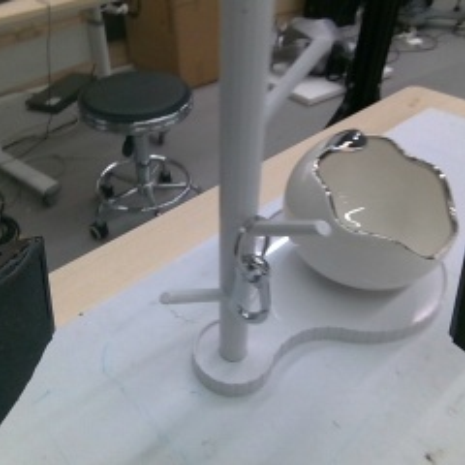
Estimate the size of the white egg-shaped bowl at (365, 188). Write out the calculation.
Physical span ≈ 12.5 cm
Edge pixels: (293, 169), (443, 258)
Span in the image = √((443 − 293)² + (258 − 169)²) = 174 px
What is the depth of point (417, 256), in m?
0.288
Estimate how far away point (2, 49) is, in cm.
156.9
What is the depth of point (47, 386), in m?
0.296
